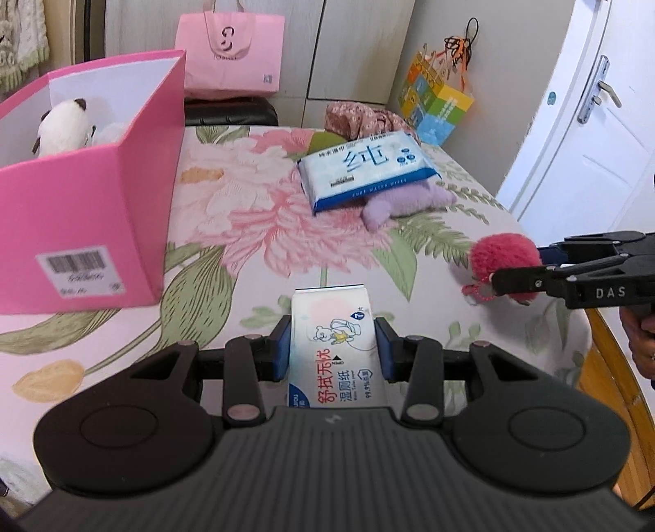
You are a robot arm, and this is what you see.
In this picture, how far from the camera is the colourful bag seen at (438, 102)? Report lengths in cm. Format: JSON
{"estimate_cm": 69.9}
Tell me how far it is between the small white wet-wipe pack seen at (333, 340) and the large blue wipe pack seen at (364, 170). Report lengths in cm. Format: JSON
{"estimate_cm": 17.7}
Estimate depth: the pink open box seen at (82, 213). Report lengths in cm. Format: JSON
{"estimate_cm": 10.2}
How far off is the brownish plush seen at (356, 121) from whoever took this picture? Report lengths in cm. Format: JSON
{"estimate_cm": 30.7}
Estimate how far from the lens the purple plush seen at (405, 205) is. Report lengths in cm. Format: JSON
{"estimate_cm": 27.6}
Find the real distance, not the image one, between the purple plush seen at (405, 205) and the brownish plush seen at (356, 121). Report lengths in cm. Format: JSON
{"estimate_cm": 11.0}
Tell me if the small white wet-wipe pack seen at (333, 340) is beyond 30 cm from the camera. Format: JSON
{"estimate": false}
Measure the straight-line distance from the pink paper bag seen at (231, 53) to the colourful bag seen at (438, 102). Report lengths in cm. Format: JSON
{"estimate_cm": 57.1}
